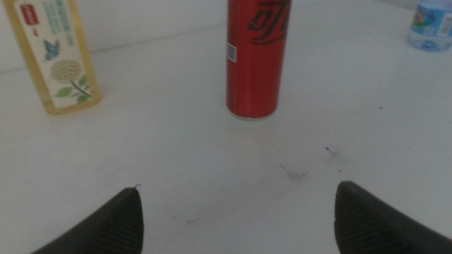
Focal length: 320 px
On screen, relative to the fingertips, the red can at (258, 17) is higher.
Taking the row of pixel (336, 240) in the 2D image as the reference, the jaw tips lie above it.
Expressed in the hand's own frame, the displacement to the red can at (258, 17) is 0.022 meters right, 0.063 meters up and 0.176 meters forward.
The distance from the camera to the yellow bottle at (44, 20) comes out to 0.292 meters.
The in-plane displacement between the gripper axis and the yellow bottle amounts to 0.168 meters left and 0.059 meters up.
